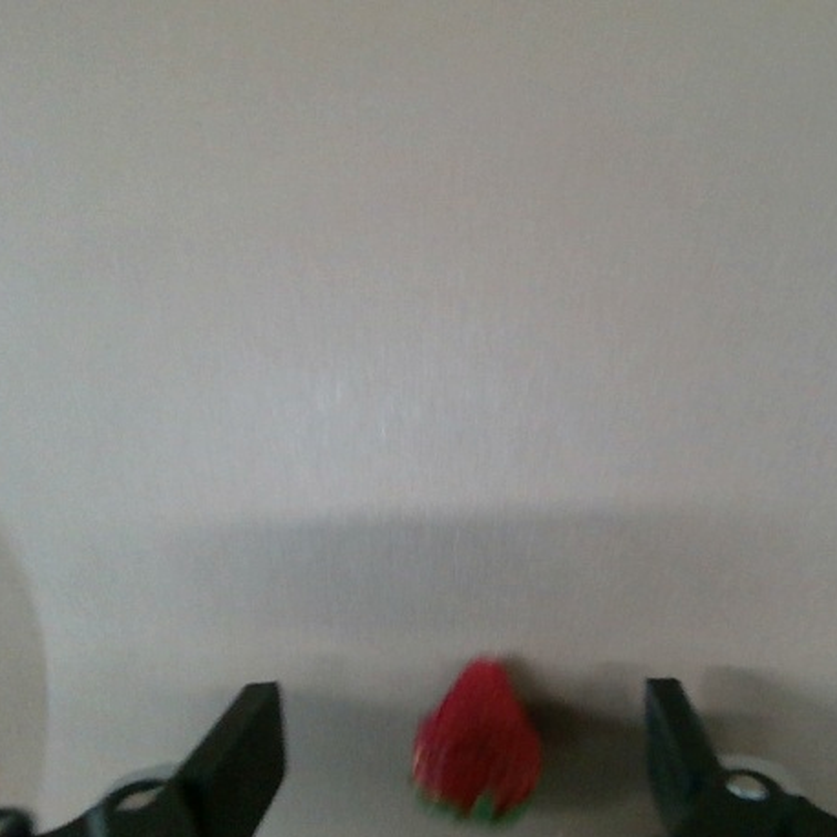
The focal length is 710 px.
Relative to where the gripper currently aims, the red strawberry at <476, 753> lies 0.3 centimetres to the right and 1.2 centimetres down.
